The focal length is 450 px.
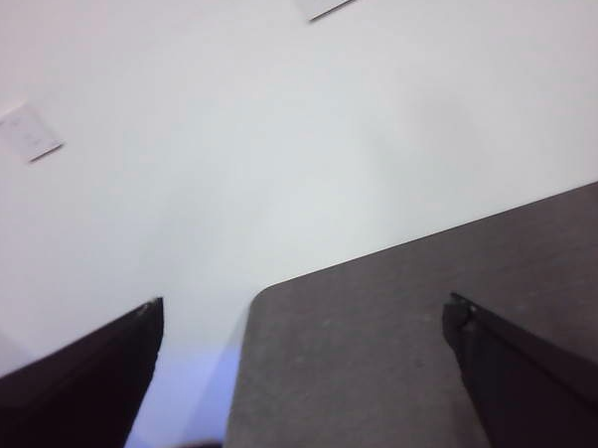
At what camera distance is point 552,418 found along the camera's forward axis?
3.39 inches

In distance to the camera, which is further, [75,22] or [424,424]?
[75,22]

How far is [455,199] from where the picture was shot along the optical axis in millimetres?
857

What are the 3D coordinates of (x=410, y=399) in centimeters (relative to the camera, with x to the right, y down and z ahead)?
(16.5, 26.0, 67.1)

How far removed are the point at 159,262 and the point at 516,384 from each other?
956 mm

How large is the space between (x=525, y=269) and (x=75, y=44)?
0.82 meters

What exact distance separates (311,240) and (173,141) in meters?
0.33

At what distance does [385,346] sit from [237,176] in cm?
40.6

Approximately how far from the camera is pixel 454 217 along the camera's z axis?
34.69 inches

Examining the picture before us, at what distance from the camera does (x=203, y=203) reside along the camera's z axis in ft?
2.93

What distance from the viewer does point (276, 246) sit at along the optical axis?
95.0cm

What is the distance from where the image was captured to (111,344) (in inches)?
4.03

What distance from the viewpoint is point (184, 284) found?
1021 mm

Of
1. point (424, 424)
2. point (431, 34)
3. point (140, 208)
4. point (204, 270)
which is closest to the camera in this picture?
point (424, 424)

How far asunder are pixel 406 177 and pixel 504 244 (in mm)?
211

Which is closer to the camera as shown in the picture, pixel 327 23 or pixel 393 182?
pixel 327 23

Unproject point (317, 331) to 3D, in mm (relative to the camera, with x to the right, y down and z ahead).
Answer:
(35, 203, 856)

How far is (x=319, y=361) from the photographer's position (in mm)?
802

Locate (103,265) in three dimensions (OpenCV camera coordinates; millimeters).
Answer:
(-427, 91, 999)

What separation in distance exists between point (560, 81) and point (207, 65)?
1.868 feet

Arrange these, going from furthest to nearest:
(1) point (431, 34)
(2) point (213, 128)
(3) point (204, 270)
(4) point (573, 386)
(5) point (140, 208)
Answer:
1. (3) point (204, 270)
2. (5) point (140, 208)
3. (2) point (213, 128)
4. (1) point (431, 34)
5. (4) point (573, 386)

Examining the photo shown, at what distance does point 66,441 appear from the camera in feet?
0.29
